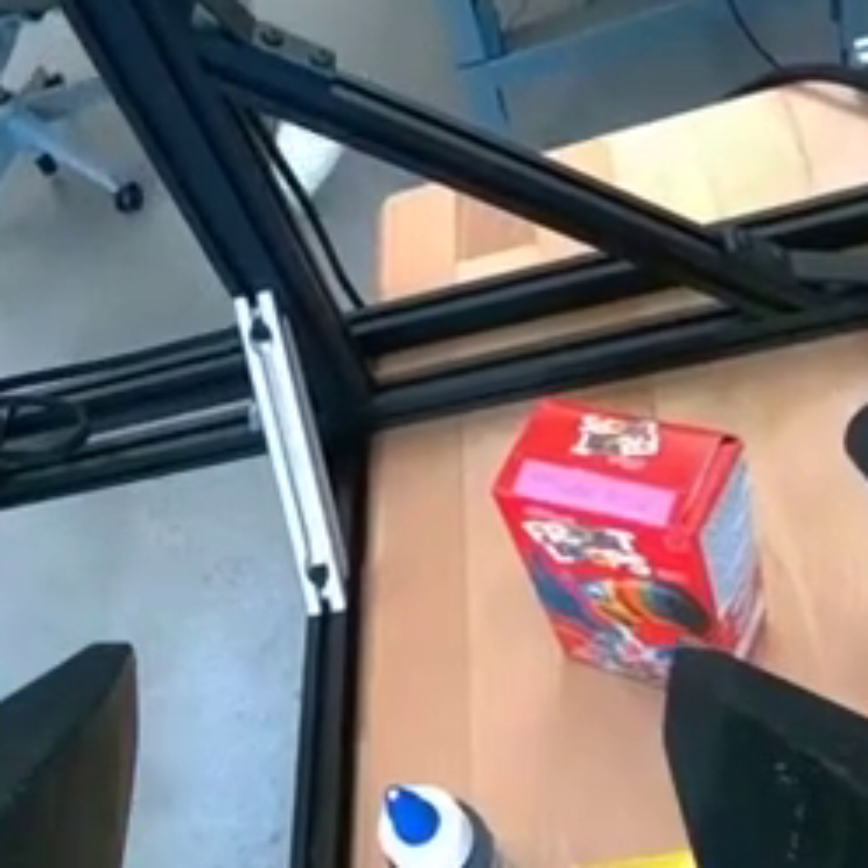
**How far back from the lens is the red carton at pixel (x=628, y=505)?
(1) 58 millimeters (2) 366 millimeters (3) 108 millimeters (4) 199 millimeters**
2

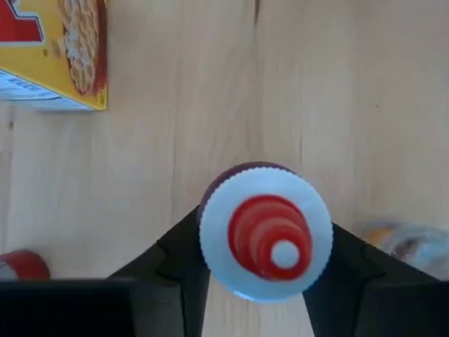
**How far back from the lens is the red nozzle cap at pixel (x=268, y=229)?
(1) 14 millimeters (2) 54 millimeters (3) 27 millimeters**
2

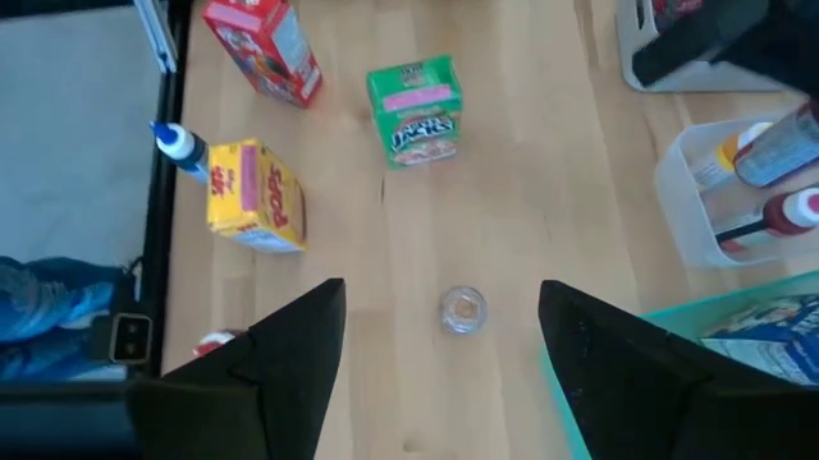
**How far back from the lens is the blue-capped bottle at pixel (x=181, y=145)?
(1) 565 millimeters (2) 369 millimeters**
2

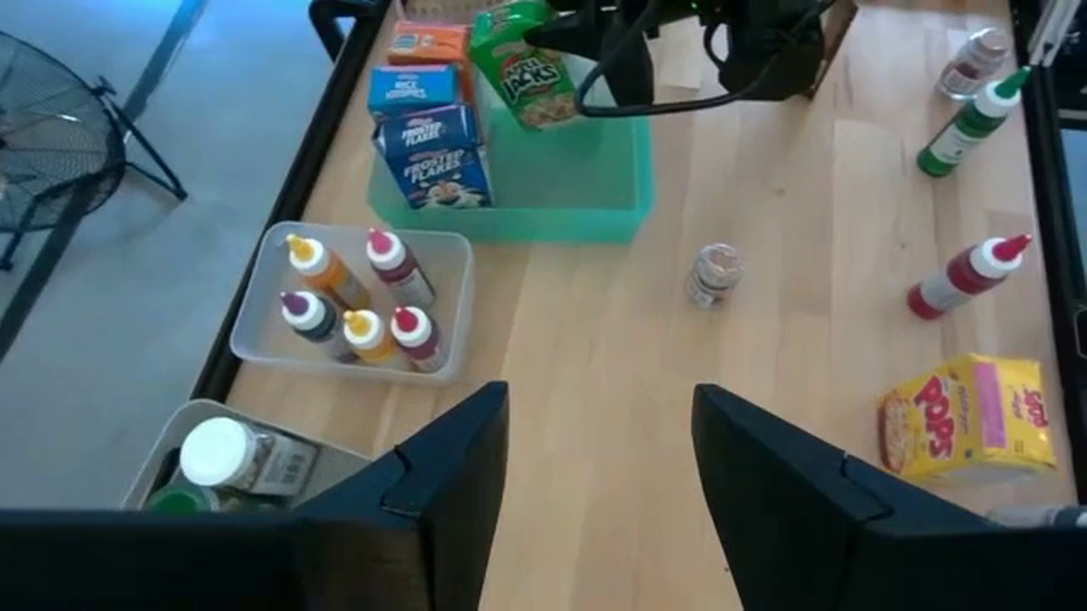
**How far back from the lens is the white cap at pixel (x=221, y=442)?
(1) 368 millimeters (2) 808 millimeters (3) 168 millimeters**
1

